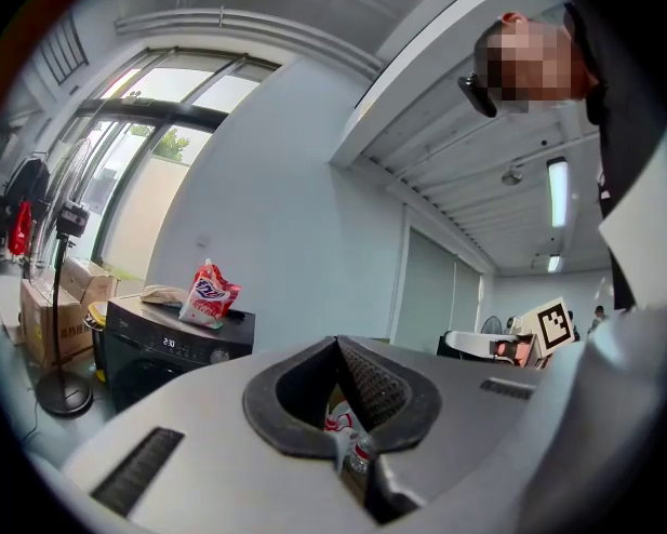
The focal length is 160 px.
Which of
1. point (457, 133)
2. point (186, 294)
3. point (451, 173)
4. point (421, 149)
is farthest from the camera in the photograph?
point (451, 173)

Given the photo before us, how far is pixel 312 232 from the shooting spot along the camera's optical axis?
143.9 cm

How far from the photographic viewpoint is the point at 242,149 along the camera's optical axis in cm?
118.1

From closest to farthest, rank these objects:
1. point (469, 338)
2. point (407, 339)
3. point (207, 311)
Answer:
1. point (469, 338)
2. point (207, 311)
3. point (407, 339)

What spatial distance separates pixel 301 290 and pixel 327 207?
0.817m

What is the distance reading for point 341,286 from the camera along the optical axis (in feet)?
5.033

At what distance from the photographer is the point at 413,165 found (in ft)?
5.181

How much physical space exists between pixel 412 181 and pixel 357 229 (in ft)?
3.652

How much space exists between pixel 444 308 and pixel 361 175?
2651mm

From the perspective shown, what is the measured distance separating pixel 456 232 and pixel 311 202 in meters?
2.620

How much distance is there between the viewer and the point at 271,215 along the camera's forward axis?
4.242 feet

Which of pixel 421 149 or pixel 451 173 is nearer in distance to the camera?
pixel 421 149

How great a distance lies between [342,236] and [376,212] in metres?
0.576

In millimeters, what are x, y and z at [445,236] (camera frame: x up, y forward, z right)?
(547, 2558, 2025)

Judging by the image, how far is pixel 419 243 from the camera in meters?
2.354

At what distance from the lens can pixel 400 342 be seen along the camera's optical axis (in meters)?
2.040

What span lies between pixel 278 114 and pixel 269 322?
210.7 cm

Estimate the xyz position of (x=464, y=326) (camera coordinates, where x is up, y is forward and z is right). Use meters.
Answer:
(-1.381, 2.976, 2.938)

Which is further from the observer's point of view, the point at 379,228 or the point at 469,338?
the point at 379,228

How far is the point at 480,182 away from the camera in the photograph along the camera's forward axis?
144.6 cm

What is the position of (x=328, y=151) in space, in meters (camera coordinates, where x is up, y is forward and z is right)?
(1.247, 1.540, -0.063)

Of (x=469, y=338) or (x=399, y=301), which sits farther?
(x=399, y=301)

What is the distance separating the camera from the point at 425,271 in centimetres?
236.4
